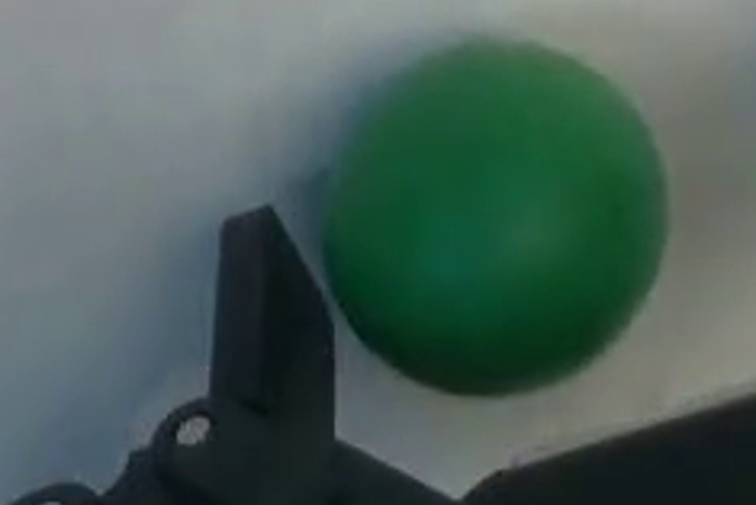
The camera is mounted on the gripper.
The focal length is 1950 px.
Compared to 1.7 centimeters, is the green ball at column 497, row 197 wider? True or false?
true
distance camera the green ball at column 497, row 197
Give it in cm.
approx. 22.5 centimeters
